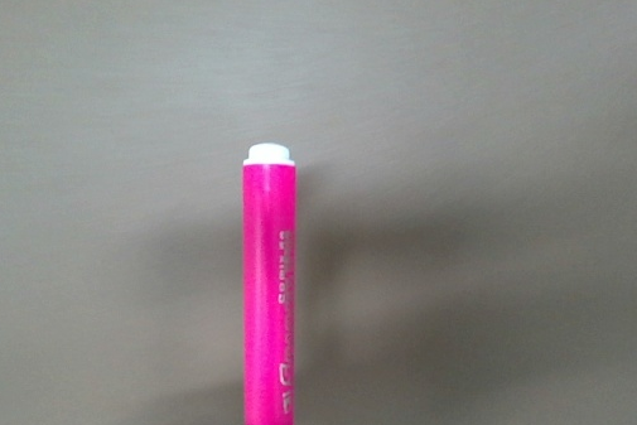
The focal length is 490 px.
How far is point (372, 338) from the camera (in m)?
0.21
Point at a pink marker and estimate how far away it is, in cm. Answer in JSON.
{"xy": [270, 172], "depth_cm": 13.6}
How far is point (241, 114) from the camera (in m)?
0.19
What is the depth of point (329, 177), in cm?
19.3
